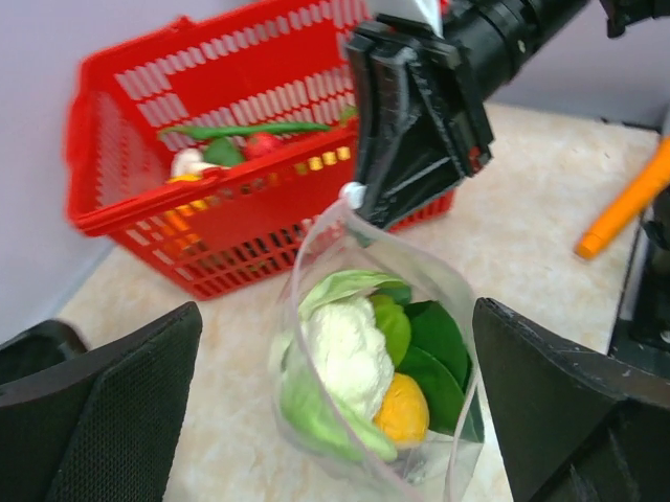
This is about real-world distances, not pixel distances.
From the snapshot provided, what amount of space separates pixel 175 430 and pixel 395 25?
22.1 centimetres

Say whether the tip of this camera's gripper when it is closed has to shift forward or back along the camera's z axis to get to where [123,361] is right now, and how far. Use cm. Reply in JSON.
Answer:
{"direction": "back", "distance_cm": 5.7}

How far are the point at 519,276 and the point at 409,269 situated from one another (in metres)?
0.322

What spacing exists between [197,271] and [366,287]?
12.31 inches

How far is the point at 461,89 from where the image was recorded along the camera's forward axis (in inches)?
9.36

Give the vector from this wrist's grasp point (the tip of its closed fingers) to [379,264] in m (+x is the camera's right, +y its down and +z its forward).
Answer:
(0.029, -0.010, 0.160)

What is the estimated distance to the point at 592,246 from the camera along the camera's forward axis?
547 millimetres

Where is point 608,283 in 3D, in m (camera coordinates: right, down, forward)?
(0.332, 0.040, 0.541)

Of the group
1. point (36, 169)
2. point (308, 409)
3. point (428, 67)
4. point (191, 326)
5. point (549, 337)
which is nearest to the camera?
point (549, 337)

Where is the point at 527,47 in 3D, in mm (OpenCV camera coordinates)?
(111, -118, 258)

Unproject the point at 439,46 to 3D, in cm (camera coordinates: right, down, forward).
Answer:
(5.1, -10.1, 22.1)

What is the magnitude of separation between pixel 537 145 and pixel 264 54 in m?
0.431

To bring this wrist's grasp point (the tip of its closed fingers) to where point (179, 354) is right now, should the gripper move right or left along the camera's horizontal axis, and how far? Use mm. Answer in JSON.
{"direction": "left", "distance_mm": 44}

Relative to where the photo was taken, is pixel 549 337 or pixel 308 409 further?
pixel 308 409

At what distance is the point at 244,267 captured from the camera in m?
0.582

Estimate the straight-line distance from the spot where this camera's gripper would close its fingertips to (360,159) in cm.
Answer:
15.8

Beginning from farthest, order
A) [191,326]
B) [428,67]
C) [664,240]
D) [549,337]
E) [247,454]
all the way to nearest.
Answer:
[247,454] → [664,240] → [428,67] → [191,326] → [549,337]

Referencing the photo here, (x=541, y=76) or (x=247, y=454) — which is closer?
(x=247, y=454)

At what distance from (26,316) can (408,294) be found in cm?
63.4

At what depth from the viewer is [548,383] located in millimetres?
94

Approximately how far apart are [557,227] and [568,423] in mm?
575

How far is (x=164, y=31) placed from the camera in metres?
0.601

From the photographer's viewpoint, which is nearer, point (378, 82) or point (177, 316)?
point (177, 316)

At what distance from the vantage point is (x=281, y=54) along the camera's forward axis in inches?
26.13

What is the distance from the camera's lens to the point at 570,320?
52.7 centimetres

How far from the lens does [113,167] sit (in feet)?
1.811

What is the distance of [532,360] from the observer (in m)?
0.102
